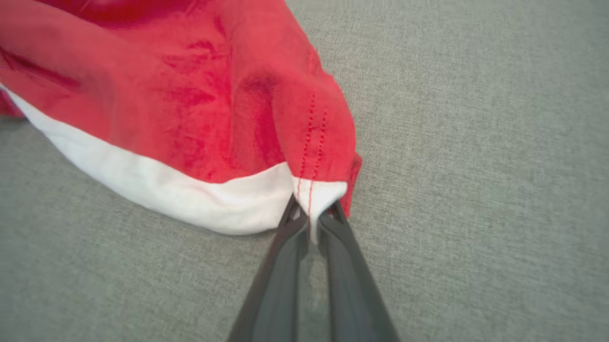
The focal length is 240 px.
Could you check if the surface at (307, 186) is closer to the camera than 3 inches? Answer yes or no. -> no
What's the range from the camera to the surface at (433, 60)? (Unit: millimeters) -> about 147 millimeters
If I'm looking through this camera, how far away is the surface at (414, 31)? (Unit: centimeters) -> about 16.1 centimeters
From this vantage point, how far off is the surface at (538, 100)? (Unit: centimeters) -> about 13.1 centimeters
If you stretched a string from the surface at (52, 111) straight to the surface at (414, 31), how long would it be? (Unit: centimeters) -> about 23.5 centimeters
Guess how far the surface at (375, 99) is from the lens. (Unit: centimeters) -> about 13.7 centimeters
